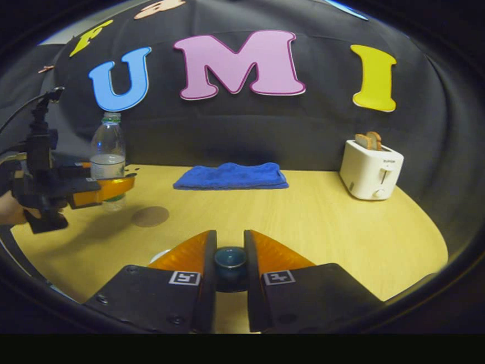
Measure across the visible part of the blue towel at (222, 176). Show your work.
Real size ≈ 33.2 cm
Endpoints: (180, 177), (283, 175)
Size in pixels = √((283 − 180)² + (177 − 175)²) = 103 px
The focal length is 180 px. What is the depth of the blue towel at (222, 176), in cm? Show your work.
Depth = focal length × real size / size in pixels = 180 × 33.2 / 103 = 58.0 cm
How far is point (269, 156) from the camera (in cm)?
58.5
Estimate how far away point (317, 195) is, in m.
0.440
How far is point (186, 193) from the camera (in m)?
0.506
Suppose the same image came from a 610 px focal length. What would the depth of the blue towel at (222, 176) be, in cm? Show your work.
Depth = focal length × real size / size in pixels = 610 × 33.2 / 103 = 196.6 cm
